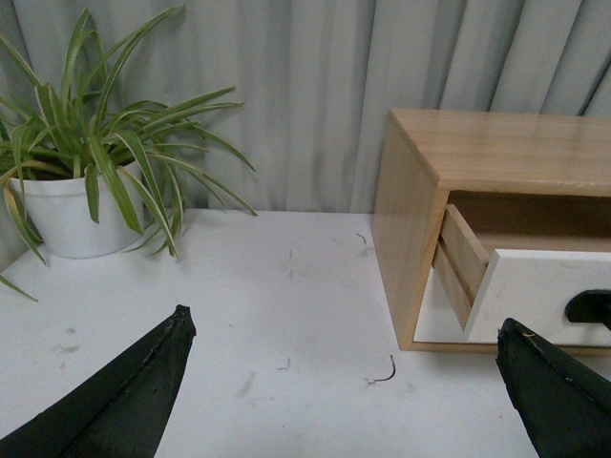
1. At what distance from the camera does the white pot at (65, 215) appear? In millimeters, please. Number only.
504
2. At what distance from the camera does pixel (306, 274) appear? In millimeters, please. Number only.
551
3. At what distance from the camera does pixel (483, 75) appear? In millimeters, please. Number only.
566
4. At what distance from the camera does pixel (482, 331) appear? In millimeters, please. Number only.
276
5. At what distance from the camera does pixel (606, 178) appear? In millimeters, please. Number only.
335
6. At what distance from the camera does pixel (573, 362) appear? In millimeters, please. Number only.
81
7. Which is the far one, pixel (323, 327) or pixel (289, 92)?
pixel (289, 92)
